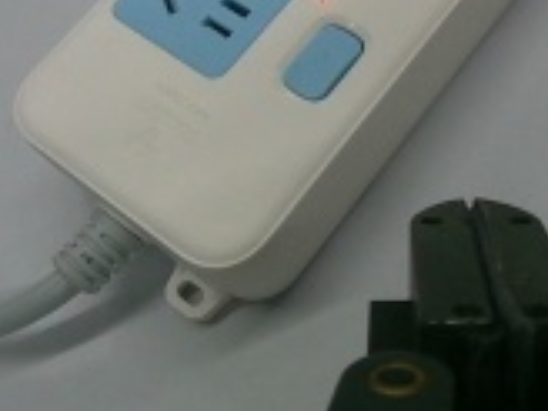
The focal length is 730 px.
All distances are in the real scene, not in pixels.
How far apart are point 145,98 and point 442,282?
96 millimetres

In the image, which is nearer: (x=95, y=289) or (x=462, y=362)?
(x=462, y=362)

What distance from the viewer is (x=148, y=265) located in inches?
7.18

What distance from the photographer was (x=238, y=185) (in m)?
0.151

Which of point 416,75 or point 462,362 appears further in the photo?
point 416,75

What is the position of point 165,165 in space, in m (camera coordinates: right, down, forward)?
(-0.021, -0.008, 0.157)

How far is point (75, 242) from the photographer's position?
16.6 centimetres

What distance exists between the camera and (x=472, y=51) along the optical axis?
180mm

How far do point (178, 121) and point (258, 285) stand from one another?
39mm

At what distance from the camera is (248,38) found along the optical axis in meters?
0.162

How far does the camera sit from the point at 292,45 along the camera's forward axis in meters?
0.159

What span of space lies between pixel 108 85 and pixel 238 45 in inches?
1.17

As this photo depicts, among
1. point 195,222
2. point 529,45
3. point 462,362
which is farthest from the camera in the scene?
point 529,45

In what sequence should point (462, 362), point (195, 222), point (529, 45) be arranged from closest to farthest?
point (462, 362), point (195, 222), point (529, 45)

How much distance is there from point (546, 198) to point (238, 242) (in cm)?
7.2

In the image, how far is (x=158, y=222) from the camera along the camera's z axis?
15.3 centimetres

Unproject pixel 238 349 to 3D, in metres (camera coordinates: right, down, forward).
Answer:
(-0.007, 0.033, 0.169)

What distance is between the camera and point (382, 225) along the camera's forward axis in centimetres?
17.0

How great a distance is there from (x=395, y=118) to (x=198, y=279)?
5.5 cm

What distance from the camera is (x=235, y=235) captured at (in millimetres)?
147

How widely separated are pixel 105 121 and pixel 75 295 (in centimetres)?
3.9

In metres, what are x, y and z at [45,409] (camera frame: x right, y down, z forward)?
(-0.050, 0.046, 0.176)

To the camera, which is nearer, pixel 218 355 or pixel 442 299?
pixel 442 299
